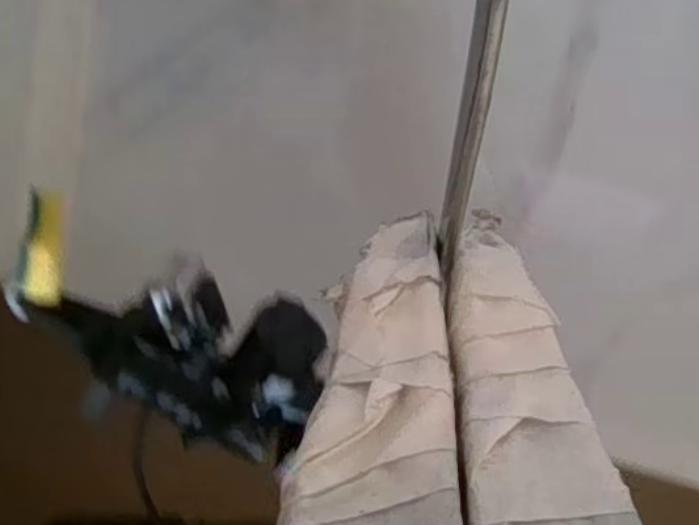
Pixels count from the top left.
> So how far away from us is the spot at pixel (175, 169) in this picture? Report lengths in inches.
~32.1 in
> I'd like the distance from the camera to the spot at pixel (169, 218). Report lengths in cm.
~82.7 cm
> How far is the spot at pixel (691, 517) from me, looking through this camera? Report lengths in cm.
~136.7 cm
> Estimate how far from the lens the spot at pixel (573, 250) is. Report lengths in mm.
~761 mm
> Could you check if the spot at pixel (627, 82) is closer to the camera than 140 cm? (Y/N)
Y
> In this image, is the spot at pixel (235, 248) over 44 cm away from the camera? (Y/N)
Y
